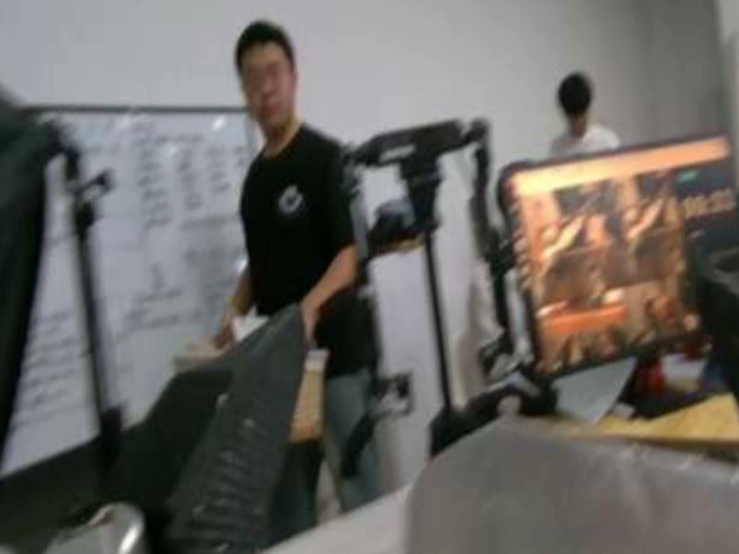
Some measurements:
**In this picture, how far from the camera is the point at <454, 70>? Reply in plain English.**
The point at <454, 70> appears at a camera distance of 336 cm.

**How far away from the viewer does the point at <368, 86> sit? Reply in plain English.**
The z-distance from the camera to the point at <368, 86> is 296 cm.

**Distance from the point at <193, 60> to the point at <368, 86>? Reply in plain English.**
A straight line from the point at <368, 86> to the point at <193, 60> would be 87 cm long.

**Is the point at <193, 60> less than 100 cm away from where the picture was taken?**
No

**Is the distance from the camera to the point at <74, 24> smaller than the distance from the camera to the point at <494, 41>?**
Yes

**What is the distance between the point at <74, 24> and the point at <76, 40>, measured point to point? Reply in plain English.**
Between the point at <74, 24> and the point at <76, 40>, the distance is 4 cm.

**Say the depth of the point at <83, 24>. Reply in plain English.**
Looking through the camera, the point at <83, 24> is about 215 cm away.

